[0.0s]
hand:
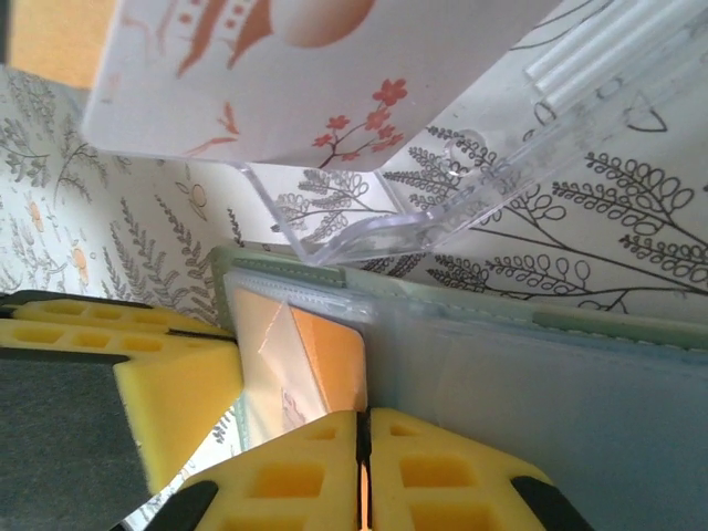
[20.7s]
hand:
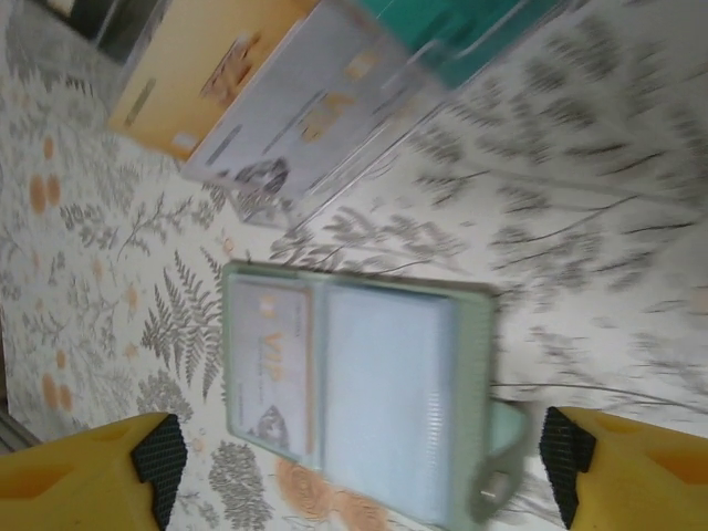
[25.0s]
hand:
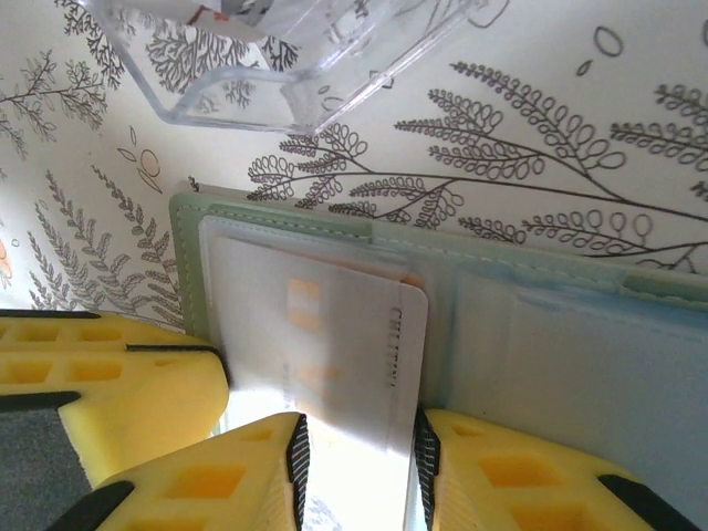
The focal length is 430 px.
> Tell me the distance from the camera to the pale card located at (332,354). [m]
0.097 m.
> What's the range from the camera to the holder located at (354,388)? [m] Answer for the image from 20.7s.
0.196 m.
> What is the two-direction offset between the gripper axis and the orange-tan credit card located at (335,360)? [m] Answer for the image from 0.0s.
Left: 0.006 m, then up: 0.008 m.
